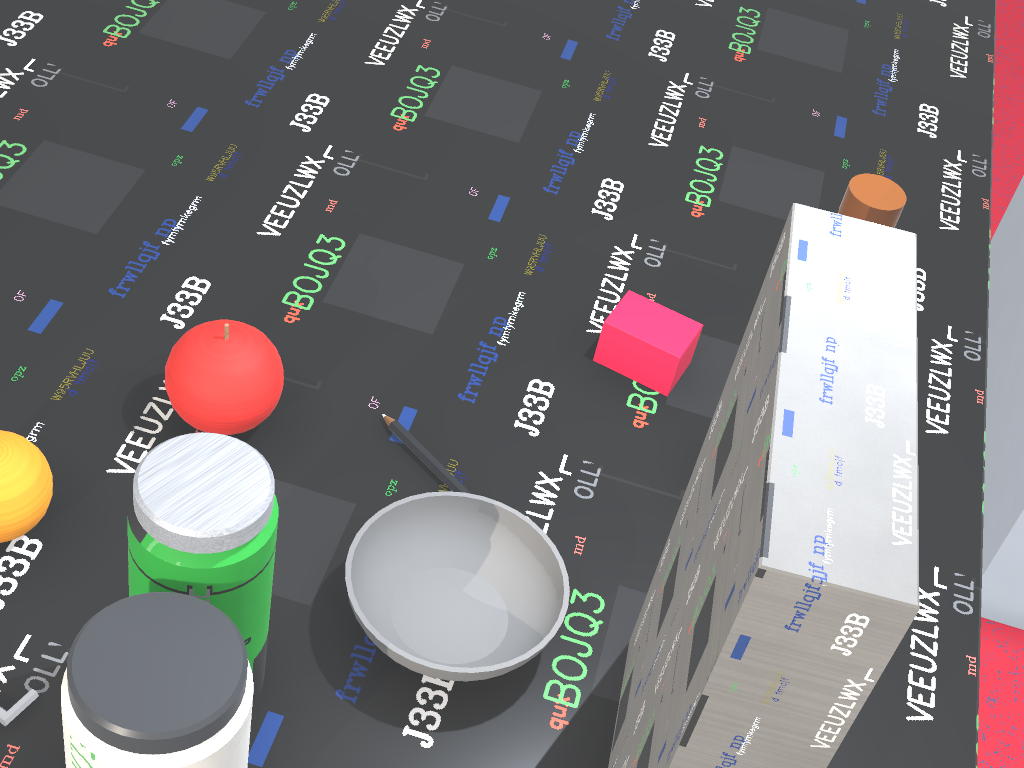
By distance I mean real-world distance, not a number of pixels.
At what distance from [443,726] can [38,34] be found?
0.660 m

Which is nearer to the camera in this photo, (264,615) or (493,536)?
(264,615)

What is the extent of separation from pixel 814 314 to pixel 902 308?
3.8 centimetres

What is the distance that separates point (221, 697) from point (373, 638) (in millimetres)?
157

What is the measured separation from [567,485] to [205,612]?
311mm

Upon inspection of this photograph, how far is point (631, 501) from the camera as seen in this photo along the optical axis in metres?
0.899

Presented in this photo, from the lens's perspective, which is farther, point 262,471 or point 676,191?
point 676,191

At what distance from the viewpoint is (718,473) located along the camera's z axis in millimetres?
627

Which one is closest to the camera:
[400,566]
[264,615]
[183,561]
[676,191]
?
[183,561]

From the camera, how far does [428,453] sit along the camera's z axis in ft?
2.917

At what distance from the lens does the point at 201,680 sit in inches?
24.14

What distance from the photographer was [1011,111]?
9.750ft

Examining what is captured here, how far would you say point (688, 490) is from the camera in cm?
72.4

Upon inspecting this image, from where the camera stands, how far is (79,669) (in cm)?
60.7

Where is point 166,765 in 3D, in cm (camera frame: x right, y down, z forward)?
(-13.9, 15.4, 60.4)

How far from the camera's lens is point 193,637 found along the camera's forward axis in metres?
0.627

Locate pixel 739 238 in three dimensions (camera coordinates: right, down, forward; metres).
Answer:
(0.167, -0.107, 1.101)
